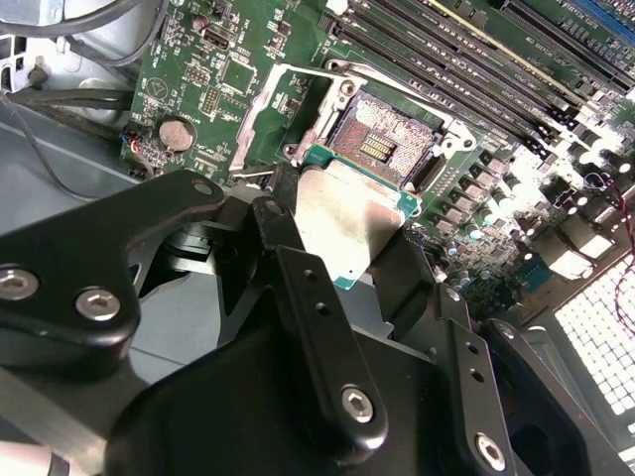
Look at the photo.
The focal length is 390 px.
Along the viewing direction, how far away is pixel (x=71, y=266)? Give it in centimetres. Maybe 6.7 cm.
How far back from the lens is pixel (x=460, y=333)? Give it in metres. Close to 0.101 m.
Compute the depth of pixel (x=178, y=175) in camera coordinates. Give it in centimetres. 10.7 cm.
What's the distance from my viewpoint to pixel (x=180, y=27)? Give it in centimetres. Estimated at 20.7 cm.
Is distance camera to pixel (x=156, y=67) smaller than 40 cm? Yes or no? Yes.
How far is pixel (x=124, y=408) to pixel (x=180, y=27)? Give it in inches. Close to 8.1 in.
